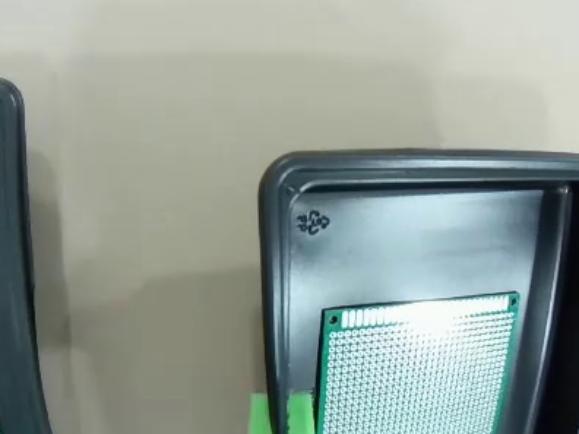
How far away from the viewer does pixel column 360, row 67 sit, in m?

approximately 0.197 metres

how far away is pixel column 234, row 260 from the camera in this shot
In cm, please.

approximately 18.9 centimetres

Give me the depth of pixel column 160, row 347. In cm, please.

approximately 18.3 centimetres

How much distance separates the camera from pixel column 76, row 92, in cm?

approximately 16.7 centimetres

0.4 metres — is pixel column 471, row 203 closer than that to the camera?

yep

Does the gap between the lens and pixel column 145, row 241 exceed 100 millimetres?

yep

